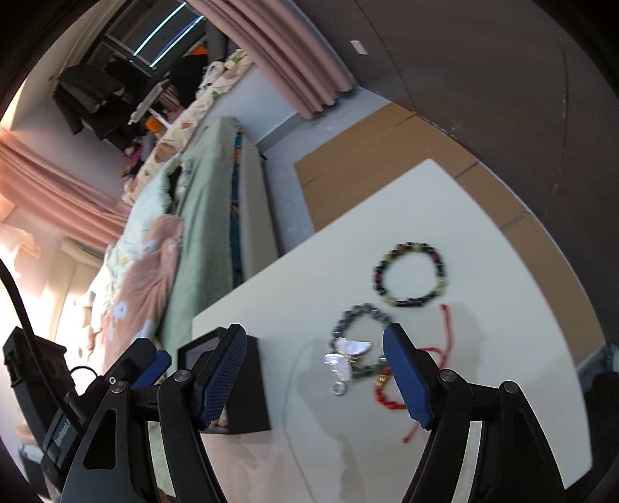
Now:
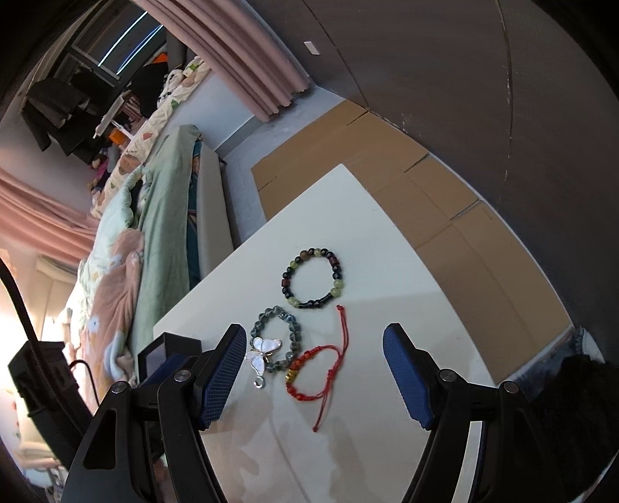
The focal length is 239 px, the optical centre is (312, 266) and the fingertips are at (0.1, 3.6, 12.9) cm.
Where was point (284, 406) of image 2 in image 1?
[368, 415]
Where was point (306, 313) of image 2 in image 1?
[403, 312]
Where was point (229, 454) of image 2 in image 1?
[284, 465]
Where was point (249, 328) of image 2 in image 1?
[329, 327]
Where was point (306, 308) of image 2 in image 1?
[403, 307]
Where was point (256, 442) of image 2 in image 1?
[322, 452]
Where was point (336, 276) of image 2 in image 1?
[439, 274]
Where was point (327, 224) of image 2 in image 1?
[418, 221]
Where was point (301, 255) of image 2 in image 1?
[397, 248]
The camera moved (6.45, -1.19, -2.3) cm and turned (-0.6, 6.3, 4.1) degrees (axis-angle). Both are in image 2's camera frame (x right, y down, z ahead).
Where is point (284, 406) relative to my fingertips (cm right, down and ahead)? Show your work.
In image 1: (368, 415)
Lens distortion: too large to triangulate
Estimated depth ~ 19.7 cm
Right of the camera ~ -2.7 cm
Down from the camera ~ 13.3 cm
Offset = (right, down, depth) - fingertips = (-2.7, 13.3, 19.7) - (0.1, 3.6, 12.9) = (-2.8, 9.7, 6.8) cm
Between the fingers? no
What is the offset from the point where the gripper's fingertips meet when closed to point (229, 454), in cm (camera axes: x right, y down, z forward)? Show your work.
In image 1: (284, 465)
Lens distortion: too large to triangulate
Estimated depth ~ 20.3 cm
Right of the camera ~ -9.8 cm
Down from the camera ~ 22.1 cm
Offset = (right, down, depth) - fingertips = (-9.8, 22.1, 20.3) - (0.1, 3.6, 12.9) = (-9.9, 18.5, 7.4) cm
Between the fingers? no
